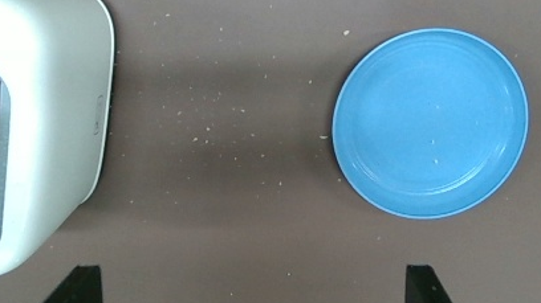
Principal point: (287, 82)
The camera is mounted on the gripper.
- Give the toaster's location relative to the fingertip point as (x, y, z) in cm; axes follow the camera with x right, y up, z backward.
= (-17.6, 8.8, -18.5)
